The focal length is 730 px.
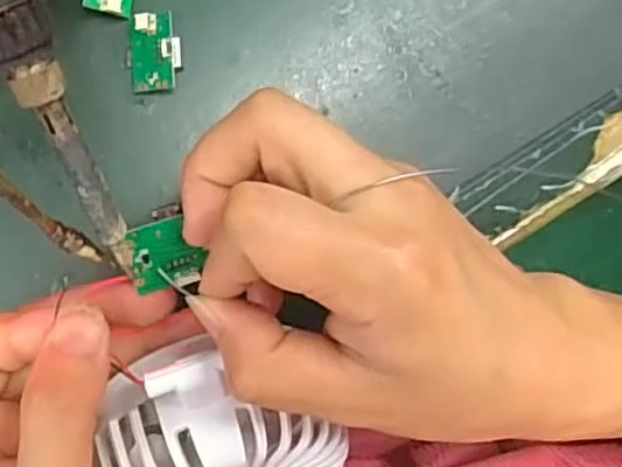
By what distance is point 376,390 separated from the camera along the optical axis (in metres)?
0.195

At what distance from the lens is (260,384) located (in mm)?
196

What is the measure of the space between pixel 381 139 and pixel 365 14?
5.5cm

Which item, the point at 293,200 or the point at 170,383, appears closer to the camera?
the point at 293,200

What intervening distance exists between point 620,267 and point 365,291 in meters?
0.987

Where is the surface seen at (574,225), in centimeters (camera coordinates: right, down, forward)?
(38.2, -1.3, 109.4)

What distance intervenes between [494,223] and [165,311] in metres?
0.161

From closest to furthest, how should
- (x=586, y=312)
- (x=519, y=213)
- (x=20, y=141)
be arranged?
(x=586, y=312) < (x=20, y=141) < (x=519, y=213)

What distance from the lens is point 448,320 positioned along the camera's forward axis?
0.612ft

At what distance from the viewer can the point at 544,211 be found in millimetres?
325

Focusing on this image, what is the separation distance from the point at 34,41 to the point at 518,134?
0.720 feet

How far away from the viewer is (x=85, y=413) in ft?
0.648

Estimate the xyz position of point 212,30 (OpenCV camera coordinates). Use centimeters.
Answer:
(-4.2, -8.6, 30.2)

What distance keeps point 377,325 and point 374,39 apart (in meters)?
0.169

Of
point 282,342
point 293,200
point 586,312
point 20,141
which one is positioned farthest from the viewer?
point 20,141

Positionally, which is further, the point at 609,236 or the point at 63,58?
the point at 609,236

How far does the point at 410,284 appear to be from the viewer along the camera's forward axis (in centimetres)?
18.0

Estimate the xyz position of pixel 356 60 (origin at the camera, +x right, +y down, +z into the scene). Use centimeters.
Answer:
(2.0, -7.5, 31.3)

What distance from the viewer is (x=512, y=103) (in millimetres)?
320

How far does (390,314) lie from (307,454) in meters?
0.098

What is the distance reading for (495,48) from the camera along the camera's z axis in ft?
1.042

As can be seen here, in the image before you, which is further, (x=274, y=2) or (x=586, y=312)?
(x=274, y=2)

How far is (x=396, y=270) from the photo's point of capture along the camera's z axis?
0.584ft
